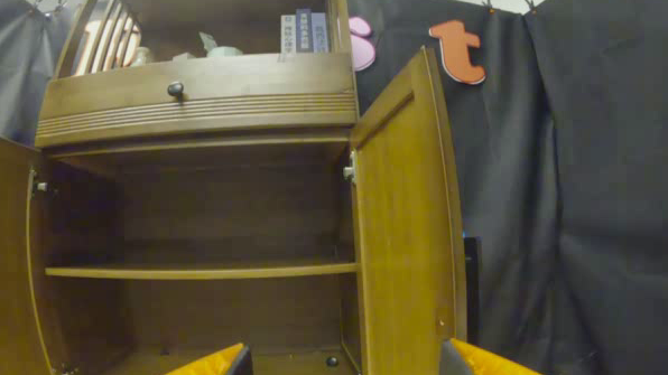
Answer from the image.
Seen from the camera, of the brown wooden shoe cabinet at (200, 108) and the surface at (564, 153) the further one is the surface at (564, 153).
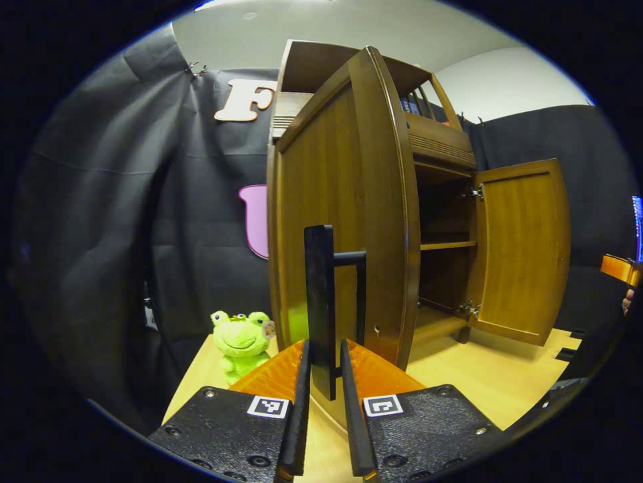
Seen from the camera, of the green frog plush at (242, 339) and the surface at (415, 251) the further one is the green frog plush at (242, 339).
